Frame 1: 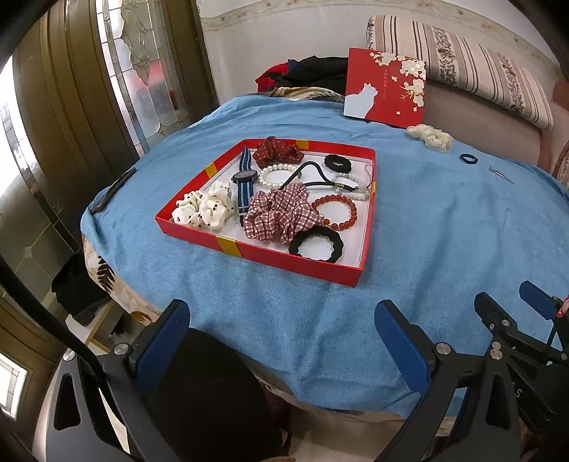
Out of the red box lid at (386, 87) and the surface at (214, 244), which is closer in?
The surface at (214, 244).
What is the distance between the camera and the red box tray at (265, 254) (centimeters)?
21.3 centimetres.
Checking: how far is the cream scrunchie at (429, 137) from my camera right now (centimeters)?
39.7 centimetres.
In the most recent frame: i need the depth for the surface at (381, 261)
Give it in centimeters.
21.4 centimetres.
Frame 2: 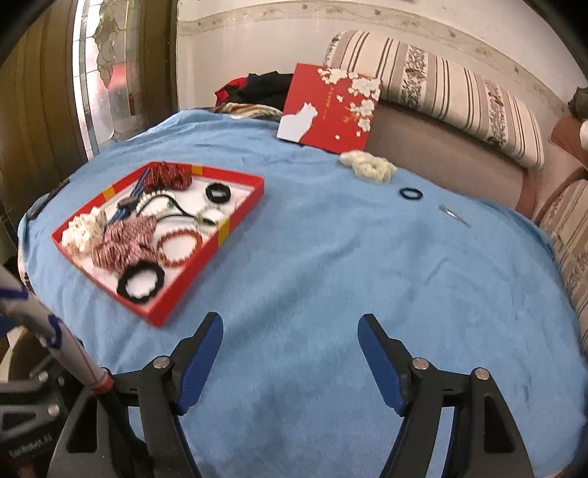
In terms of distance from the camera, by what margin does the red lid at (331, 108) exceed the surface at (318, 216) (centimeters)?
18.1 centimetres.
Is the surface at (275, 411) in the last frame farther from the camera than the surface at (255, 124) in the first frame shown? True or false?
False.
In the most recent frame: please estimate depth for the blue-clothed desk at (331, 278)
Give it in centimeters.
25.1 centimetres.
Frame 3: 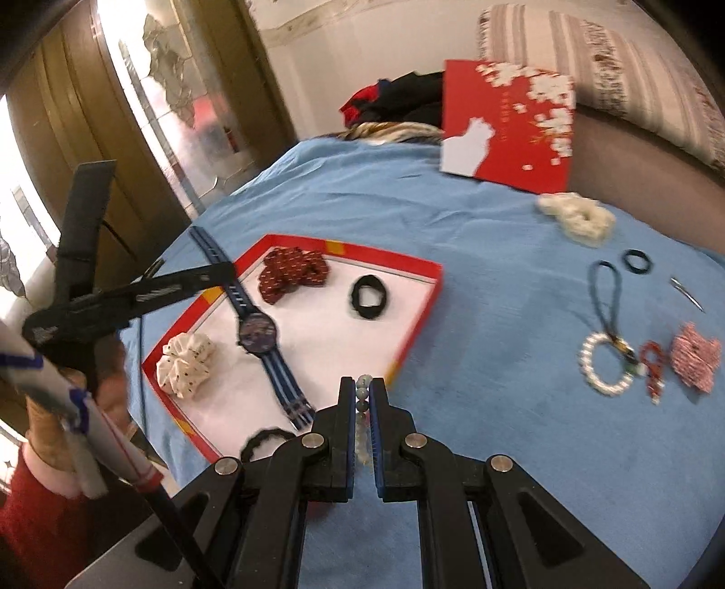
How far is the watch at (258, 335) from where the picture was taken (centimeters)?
22.4 centimetres.
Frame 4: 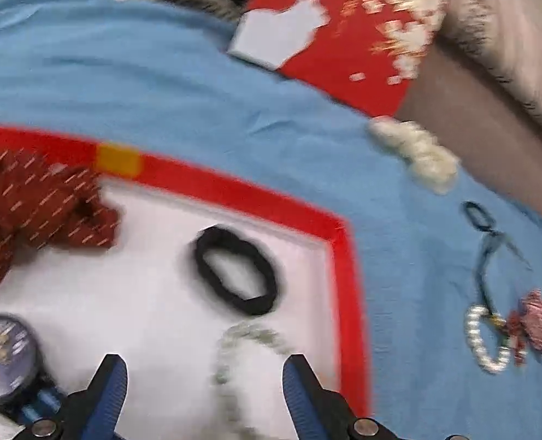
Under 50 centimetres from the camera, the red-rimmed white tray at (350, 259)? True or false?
True.
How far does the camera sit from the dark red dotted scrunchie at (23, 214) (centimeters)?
10.9 centimetres.
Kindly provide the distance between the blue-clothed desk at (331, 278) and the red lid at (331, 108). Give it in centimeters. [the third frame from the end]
46.1 centimetres.
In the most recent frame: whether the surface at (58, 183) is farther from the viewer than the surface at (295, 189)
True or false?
False.
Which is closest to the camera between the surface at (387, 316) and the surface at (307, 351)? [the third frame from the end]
The surface at (307, 351).
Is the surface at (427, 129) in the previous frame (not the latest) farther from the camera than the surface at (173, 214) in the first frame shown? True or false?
True.
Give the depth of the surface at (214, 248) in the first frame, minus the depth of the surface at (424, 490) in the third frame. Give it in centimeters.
18.4 centimetres.
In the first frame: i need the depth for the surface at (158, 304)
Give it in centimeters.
23.3 centimetres.
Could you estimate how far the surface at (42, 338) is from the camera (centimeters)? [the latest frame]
10.5 centimetres.
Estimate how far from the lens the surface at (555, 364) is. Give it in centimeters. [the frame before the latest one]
19.6 centimetres.
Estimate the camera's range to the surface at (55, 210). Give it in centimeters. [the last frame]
12.0 centimetres.
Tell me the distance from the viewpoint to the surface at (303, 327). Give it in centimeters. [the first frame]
18.5 centimetres.
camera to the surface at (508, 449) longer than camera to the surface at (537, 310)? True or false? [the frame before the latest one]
False.
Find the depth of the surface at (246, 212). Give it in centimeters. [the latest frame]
19.5 centimetres.
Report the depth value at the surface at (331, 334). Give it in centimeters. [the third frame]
26.4 centimetres.
